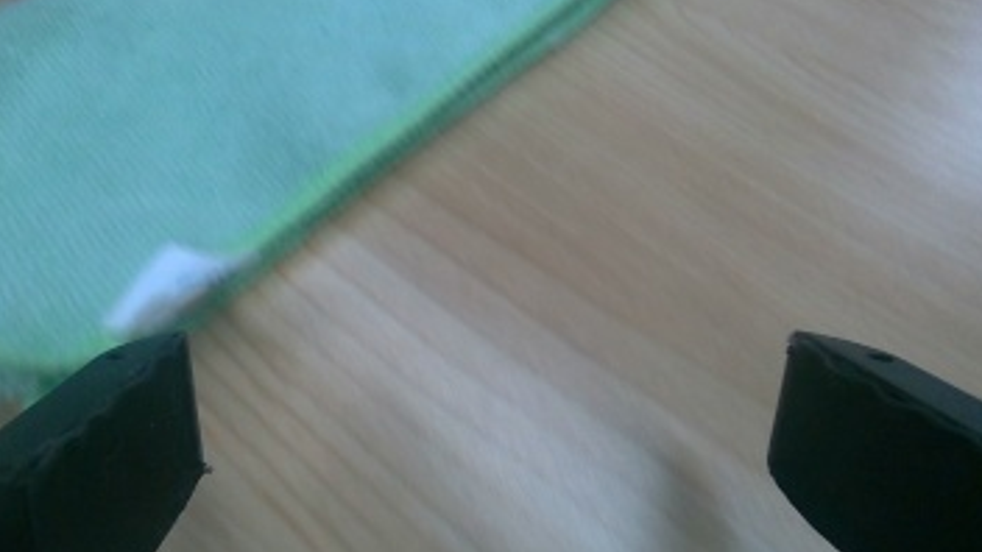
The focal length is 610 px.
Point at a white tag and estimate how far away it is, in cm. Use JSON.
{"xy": [185, 274], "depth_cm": 13.1}
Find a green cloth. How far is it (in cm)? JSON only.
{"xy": [135, 115], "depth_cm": 15.8}
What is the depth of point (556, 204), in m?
0.15
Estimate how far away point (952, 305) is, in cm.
13.0
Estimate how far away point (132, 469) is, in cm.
7.0
